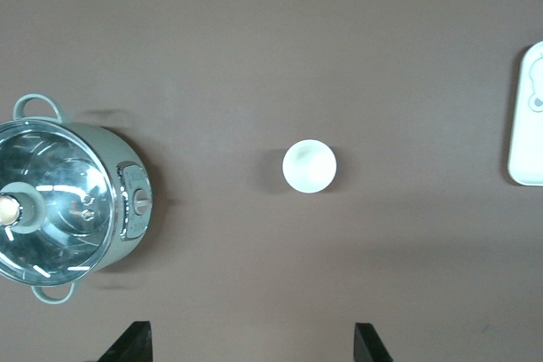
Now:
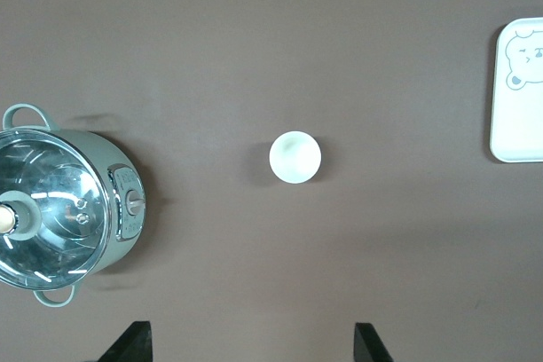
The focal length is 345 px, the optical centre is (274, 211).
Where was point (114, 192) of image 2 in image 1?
[122, 189]
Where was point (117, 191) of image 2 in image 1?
[125, 189]
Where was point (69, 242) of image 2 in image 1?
[72, 238]
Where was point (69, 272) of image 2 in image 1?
[69, 269]
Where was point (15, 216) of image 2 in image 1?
[19, 208]
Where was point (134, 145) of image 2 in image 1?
[144, 144]
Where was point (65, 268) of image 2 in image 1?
[66, 264]
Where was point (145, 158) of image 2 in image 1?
[154, 157]
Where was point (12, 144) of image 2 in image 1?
[22, 134]
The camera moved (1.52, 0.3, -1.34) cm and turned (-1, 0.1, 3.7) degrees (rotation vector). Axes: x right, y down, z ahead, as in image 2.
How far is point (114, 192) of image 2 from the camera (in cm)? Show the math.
Same point in image 1: (122, 189)
Lens distortion: small
With the camera's turn undone = (122, 189) rotated by (1, -0.1, -3.7) degrees = (120, 193)
Shift in x = 120 − 114 = 6 px, too small to triangulate
Depth by eye ≈ 50.8 cm
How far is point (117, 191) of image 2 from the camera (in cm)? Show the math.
Same point in image 1: (125, 189)
Lens distortion: small
With the camera's turn undone = (125, 189) rotated by (1, -0.1, -3.7) degrees = (123, 193)
Shift in x = 123 − 117 = 6 px, too small to triangulate
Depth by eye ≈ 51.2 cm
